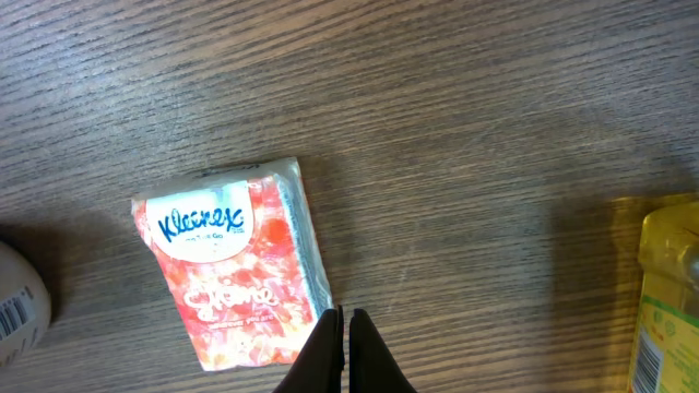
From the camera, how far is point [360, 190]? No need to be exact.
14 cm
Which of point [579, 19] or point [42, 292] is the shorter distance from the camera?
Point [579, 19]
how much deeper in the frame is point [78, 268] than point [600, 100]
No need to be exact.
4 cm
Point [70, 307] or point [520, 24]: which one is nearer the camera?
Point [520, 24]
